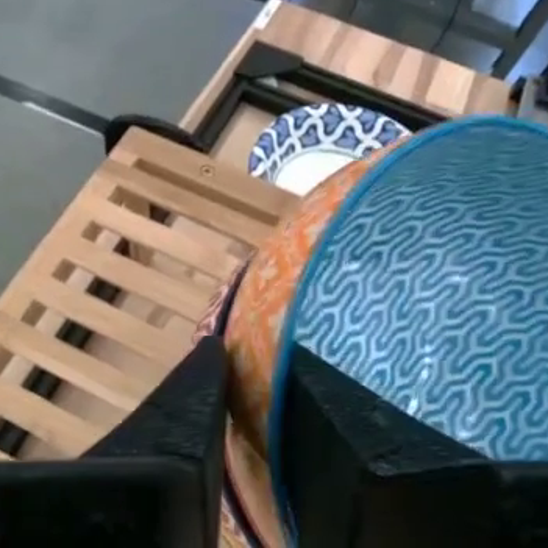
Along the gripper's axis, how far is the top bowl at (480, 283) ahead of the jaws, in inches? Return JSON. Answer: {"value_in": 1.5}
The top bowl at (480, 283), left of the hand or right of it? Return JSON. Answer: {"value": "right"}
